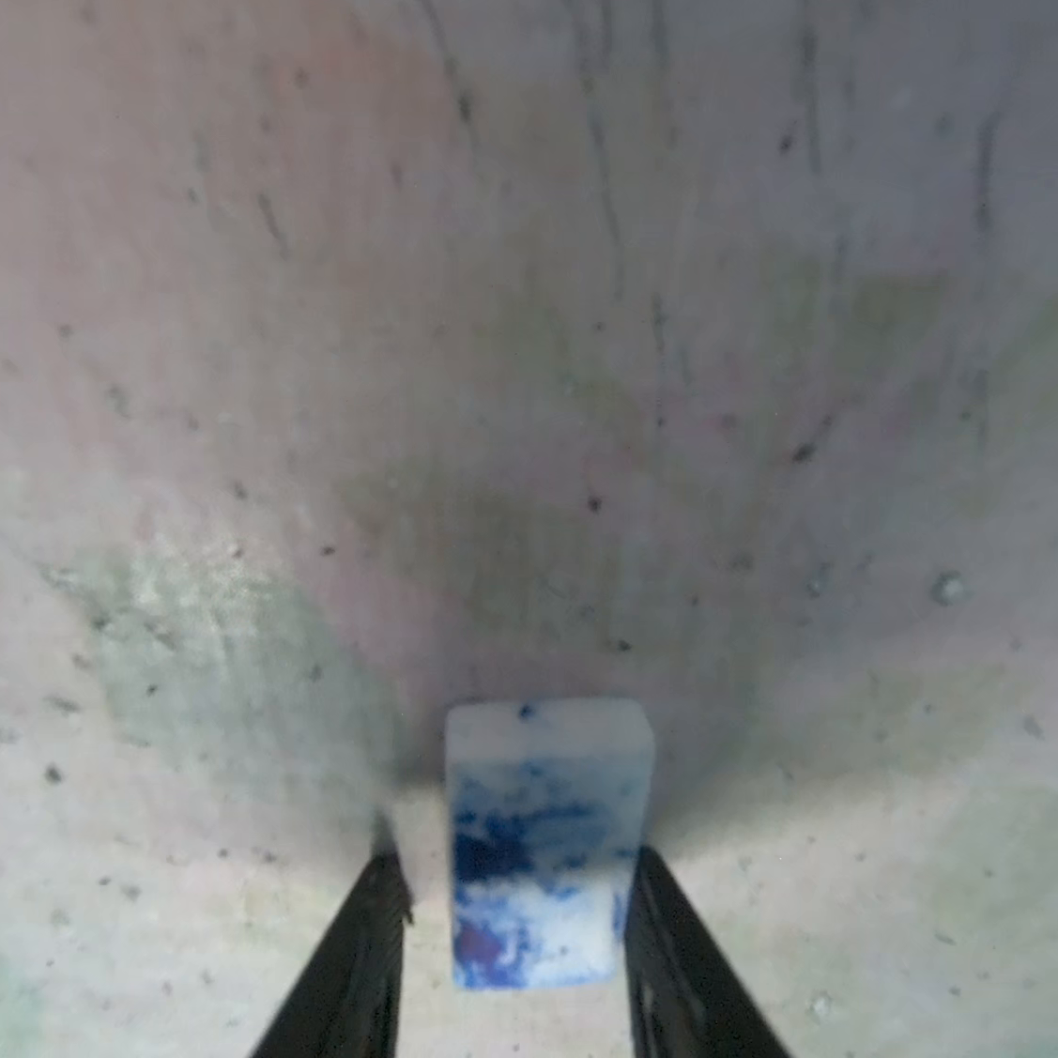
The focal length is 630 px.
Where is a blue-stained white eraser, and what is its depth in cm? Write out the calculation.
Position in the image: (548, 766)
Opposite edges: (452, 847), (642, 840)
Size in the image = √((642 - 452)² + (847 - 840)²) = 190 px
Actual size ≈ 2.4 cm
Distance from the camera = focal length × actual size / size in the image = 630 × 2.4 / 190 = 8.0 cm
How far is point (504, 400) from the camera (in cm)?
6.4
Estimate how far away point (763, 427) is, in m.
0.068
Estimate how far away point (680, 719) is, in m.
0.085
